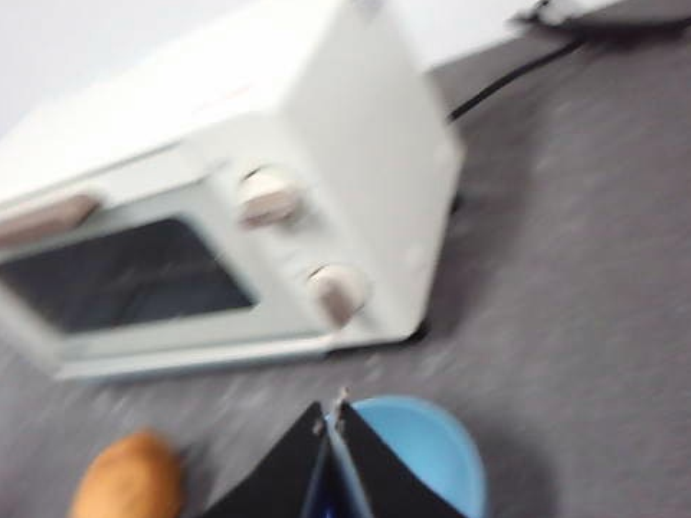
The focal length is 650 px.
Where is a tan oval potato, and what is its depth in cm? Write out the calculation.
Position in the image: (127, 500)
Edges: (78, 487), (180, 487)
Size in the image = 180 - 78 = 102 px
Actual size ~ 6.5 cm
Depth = focal length * actual size / size in the image = 650 * 6.5 / 102 = 41.4 cm
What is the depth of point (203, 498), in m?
0.443
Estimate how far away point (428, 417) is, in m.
0.327
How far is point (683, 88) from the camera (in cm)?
51.7
